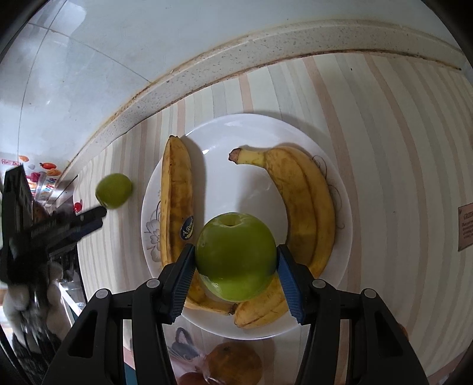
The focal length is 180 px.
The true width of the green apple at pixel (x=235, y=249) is 5.0 centimetres.
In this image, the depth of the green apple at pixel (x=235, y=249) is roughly 10.0 centimetres.
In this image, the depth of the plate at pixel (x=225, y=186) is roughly 18.0 centimetres.
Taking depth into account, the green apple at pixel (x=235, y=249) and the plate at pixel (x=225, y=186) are 9.0 centimetres apart.
